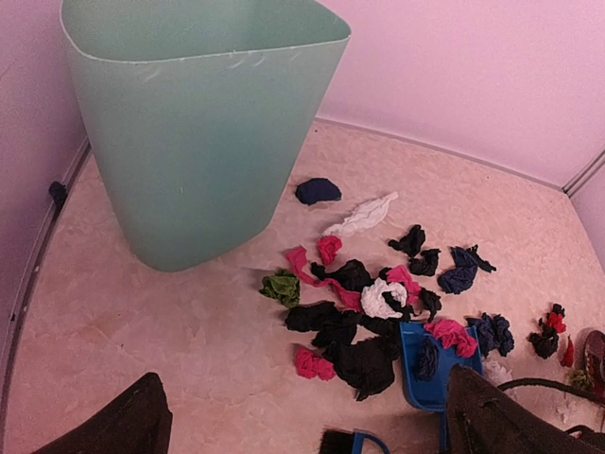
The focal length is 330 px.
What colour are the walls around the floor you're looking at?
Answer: The walls are pink.
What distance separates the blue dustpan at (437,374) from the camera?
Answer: Looks like 355 mm.
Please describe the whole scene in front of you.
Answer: A large, pale green container stands near the corner of a walled area with a light pinkish floor. To its right, crumpled bits of cloth in black, pink, navy, white and green are strewn about, some lying in or on a blue tray-like object. Dark parts that look like your gripper show at the bottom edge of the view.
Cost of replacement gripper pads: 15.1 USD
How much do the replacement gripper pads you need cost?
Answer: The replacement gripper pads cost 15.1 USD.
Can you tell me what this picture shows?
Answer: It shows small crumpled pieces of fabric scattered on a floor beside a large pale green container and a blue tray-like object.
